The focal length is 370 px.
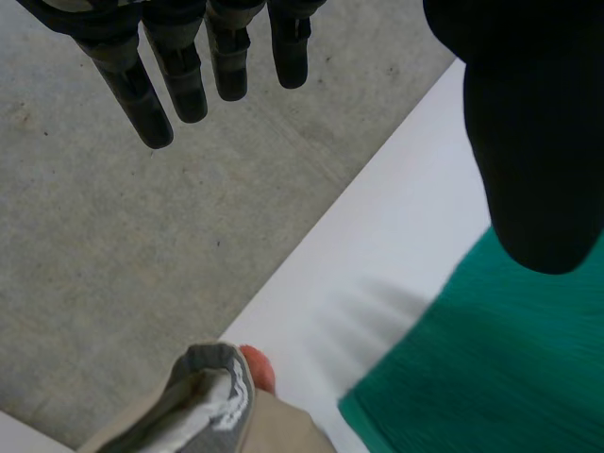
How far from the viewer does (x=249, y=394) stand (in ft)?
0.920

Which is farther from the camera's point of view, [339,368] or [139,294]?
[139,294]

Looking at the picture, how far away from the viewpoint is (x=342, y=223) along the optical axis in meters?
0.526

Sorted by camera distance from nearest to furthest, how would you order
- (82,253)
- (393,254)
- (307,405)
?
(307,405)
(393,254)
(82,253)

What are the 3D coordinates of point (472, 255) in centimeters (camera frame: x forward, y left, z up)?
(27.3, -12.5, -1.9)

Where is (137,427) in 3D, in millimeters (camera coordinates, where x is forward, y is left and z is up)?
(272, 122, -147)

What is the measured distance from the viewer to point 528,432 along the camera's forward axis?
17.0 cm

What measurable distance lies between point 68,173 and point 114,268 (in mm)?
147

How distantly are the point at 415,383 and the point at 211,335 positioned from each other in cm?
42.2

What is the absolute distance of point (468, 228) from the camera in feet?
0.971

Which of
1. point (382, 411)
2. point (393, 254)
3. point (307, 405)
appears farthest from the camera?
point (393, 254)

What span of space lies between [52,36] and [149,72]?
12.5cm

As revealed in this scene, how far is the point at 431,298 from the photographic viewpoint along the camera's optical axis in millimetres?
274

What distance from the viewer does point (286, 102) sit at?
595 mm

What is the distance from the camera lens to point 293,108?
599 millimetres

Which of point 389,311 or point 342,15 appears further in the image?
point 342,15

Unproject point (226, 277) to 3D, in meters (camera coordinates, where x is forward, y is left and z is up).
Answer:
(0.588, 0.122, -0.076)

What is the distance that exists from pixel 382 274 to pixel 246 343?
227 mm

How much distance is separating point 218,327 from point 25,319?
265 mm

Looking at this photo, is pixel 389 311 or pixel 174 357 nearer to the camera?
pixel 389 311

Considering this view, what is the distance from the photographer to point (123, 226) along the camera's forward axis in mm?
536

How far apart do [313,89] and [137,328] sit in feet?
1.532

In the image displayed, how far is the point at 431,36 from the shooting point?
669mm
